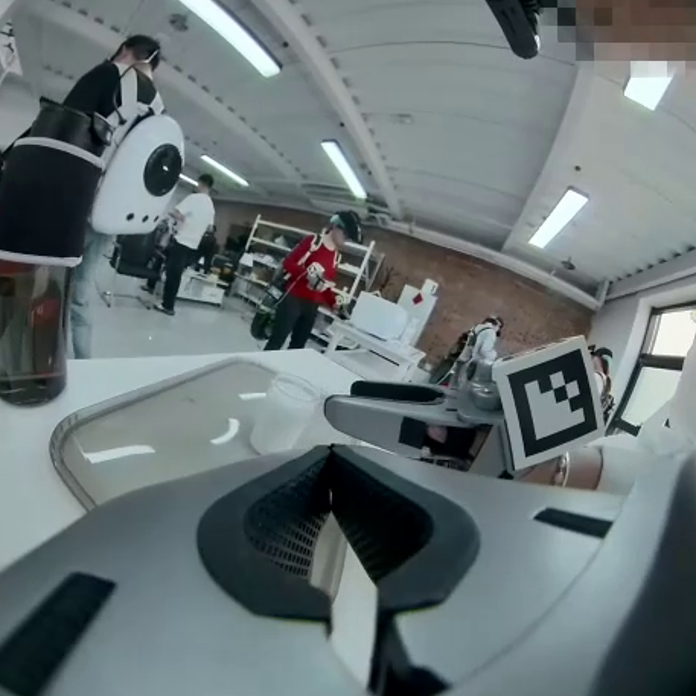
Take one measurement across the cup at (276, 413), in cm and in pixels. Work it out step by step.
Physical size ≈ 5.4 cm
Edge pixels: (259, 404), (303, 428)
Size in the image = √((303 − 259)² + (428 − 404)²) = 50 px
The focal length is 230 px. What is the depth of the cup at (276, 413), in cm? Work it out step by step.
Depth = focal length × physical size / size in the image = 230 × 5.4 / 50 = 24.8 cm
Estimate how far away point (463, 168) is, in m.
2.17
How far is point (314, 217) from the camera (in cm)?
465.5
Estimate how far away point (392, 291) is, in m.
4.17
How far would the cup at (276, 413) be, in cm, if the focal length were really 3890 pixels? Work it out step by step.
Depth = focal length × physical size / size in the image = 3890 × 5.4 / 50 = 420.1 cm
